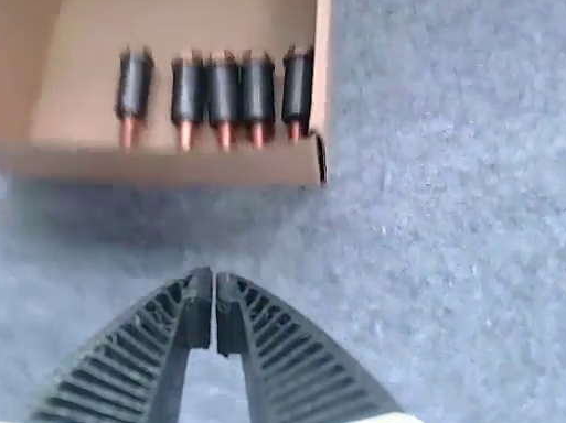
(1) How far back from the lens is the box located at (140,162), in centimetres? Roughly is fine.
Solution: 24
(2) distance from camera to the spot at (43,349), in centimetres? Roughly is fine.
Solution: 25
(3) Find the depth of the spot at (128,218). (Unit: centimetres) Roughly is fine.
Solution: 27
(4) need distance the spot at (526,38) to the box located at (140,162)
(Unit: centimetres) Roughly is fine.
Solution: 22
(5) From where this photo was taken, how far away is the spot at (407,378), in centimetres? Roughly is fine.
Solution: 23
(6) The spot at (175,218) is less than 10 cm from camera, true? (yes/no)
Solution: No.
